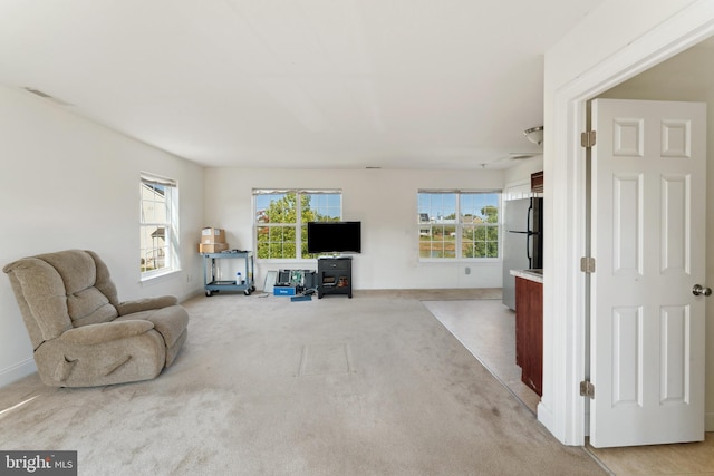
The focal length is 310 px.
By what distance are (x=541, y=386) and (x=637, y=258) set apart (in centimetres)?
117

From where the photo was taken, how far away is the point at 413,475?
162 centimetres

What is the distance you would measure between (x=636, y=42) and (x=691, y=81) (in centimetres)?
97

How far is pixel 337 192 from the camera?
6320 mm

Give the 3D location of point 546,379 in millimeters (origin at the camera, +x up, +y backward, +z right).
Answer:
(-921, -2041, 1229)

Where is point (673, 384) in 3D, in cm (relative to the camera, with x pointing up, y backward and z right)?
(-83, -179, 181)

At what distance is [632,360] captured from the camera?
5.87ft

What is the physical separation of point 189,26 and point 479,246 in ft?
20.1

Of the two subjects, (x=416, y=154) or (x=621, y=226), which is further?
(x=416, y=154)

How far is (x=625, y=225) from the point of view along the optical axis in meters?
1.78

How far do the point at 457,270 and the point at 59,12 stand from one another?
6351 millimetres

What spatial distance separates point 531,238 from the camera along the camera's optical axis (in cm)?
432

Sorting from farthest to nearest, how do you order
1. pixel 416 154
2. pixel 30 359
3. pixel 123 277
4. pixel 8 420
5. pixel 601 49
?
pixel 416 154, pixel 123 277, pixel 30 359, pixel 8 420, pixel 601 49

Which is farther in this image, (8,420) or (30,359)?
(30,359)

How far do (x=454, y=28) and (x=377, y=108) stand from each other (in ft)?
4.16

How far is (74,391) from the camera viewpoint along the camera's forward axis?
243cm

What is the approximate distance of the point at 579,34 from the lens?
1746 mm

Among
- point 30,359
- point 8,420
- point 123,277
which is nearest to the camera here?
point 8,420

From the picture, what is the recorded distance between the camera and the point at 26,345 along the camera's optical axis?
275 cm

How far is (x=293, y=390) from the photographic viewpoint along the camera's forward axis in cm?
247

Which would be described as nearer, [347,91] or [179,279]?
[347,91]

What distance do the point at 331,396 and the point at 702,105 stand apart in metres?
2.97

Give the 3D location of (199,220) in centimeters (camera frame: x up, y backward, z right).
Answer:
(34, -591, -297)
